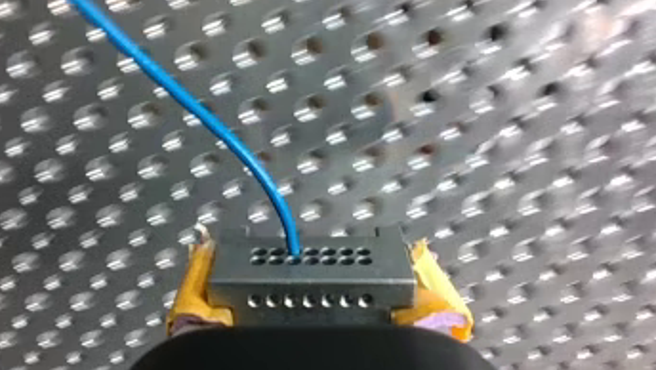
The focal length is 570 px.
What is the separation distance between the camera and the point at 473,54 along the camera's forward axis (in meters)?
0.192

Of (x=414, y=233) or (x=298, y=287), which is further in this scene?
(x=414, y=233)

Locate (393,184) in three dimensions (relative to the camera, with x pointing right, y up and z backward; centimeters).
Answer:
(2.4, 0.0, -21.5)

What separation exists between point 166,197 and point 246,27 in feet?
0.238

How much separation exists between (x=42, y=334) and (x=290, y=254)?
176mm

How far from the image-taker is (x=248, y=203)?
0.715 ft

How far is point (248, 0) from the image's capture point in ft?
0.610

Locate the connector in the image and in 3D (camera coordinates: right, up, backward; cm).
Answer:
(311, 269), at (-0.4, -1.8, -12.4)

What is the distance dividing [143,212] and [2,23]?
8.2 cm

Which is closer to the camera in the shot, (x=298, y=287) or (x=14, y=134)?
(x=298, y=287)

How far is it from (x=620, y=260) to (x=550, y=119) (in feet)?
0.218

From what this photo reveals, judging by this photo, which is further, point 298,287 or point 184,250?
point 184,250

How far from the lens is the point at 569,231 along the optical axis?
0.722 ft

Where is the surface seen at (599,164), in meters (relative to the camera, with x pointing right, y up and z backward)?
(0.096, 0.007, -0.208)

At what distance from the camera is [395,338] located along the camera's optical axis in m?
0.087

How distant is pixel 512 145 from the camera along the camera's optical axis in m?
0.206

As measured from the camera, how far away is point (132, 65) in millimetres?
196

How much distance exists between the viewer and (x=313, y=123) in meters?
0.203
